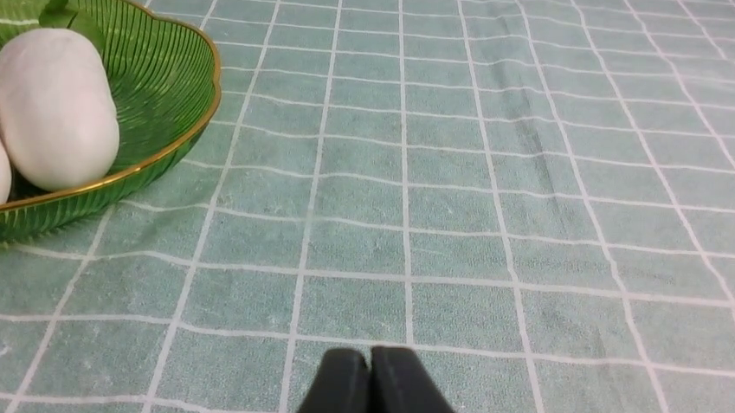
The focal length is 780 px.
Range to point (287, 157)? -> 438 mm
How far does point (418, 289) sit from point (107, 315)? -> 135 mm
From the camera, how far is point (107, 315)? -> 323 mm
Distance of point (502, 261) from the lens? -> 376 mm
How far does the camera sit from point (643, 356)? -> 331 mm
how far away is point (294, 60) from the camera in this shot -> 547 mm
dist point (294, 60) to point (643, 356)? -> 318 mm
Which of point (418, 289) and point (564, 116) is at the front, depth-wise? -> point (418, 289)
